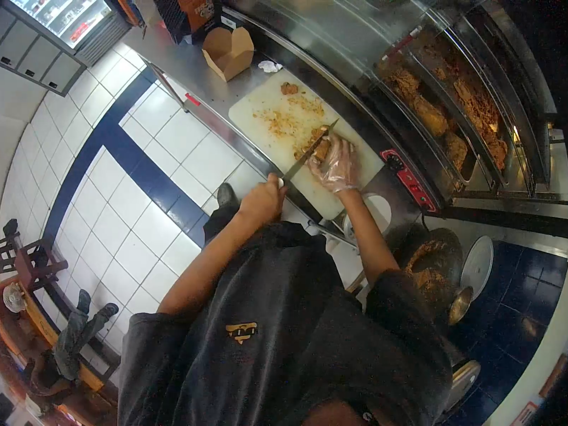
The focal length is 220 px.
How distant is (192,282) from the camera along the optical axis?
0.327 metres

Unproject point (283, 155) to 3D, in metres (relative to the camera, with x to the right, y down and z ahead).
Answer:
(-0.001, -0.144, 0.534)

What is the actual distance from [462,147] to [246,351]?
0.581 m

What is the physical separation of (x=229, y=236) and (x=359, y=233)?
0.943 feet

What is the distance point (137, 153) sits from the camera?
122.2 cm

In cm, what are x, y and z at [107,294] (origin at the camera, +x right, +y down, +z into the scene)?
(-141.2, 67.3, 124.5)

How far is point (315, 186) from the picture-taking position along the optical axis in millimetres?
551

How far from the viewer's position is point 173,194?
4.202 ft

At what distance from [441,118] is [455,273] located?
572 millimetres

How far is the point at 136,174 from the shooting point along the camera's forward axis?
4.005ft

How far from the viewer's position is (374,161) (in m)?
0.562

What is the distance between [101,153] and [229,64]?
1.323 metres

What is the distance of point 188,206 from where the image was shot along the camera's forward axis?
1.310 m

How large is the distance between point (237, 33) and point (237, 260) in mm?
586

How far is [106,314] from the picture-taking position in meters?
1.218

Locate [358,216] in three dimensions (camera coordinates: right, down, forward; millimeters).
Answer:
(172, 7, 485)

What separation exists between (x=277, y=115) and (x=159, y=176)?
108.7 centimetres

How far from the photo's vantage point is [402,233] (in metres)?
0.649
